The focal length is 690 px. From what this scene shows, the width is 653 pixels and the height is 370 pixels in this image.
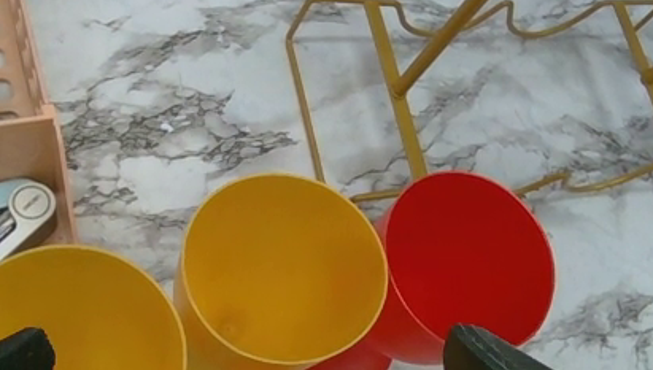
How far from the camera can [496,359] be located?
0.391 feet

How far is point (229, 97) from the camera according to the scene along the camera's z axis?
1.617 ft

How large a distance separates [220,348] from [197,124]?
247mm

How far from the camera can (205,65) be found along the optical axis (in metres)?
0.497

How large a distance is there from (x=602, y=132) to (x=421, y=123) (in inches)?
6.75

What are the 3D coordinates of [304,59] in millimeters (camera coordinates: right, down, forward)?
(-18, -93, 529)

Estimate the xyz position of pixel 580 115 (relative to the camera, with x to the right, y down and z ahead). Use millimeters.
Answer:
(213, -57, 603)

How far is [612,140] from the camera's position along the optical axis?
603mm

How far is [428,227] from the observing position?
0.343 m

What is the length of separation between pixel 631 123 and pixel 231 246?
0.436 metres

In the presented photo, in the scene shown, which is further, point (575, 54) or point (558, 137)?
point (575, 54)

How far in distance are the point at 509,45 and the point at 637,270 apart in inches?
8.43

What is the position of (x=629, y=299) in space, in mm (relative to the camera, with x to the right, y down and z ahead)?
(233, 89, 539)

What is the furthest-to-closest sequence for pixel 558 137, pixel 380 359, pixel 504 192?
pixel 558 137
pixel 380 359
pixel 504 192

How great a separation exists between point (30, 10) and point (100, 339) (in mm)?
272

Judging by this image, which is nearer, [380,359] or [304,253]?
[304,253]

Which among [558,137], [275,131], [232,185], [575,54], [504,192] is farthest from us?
[575,54]

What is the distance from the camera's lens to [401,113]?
479 mm

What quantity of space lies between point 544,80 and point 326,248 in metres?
0.362

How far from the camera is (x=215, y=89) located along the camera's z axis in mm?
491

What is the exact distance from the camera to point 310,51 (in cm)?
53.5

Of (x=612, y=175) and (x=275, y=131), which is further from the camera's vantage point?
(x=612, y=175)

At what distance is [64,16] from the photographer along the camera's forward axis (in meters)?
0.476
